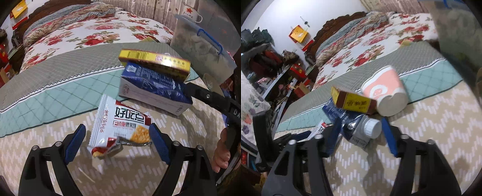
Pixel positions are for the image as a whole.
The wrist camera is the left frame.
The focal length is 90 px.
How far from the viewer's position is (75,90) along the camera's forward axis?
0.163m

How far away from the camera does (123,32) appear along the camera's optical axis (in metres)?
0.487

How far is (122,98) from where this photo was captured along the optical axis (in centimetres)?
16.2

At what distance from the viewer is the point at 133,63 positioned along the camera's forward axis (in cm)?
14.1

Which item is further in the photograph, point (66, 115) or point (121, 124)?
point (66, 115)

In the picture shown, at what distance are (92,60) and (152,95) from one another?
6.88 inches

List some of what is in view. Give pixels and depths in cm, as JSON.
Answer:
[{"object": "wrapper", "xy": [120, 125], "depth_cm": 11.3}]

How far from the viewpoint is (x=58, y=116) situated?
132mm

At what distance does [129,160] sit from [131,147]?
0.064ft

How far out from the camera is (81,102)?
15.1cm

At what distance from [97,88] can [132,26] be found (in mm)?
778

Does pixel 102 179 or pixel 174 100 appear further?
pixel 174 100

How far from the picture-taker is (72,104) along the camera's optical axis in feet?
0.481

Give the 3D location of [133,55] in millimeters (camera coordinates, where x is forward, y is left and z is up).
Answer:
(137, -25, 75)

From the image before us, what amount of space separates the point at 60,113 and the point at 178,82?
0.206 m

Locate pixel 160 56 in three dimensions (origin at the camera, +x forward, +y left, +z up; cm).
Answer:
(11.8, -6.5, 6.9)

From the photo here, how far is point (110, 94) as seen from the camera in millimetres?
164

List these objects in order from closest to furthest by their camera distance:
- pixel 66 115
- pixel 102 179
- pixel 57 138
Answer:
pixel 102 179 → pixel 57 138 → pixel 66 115
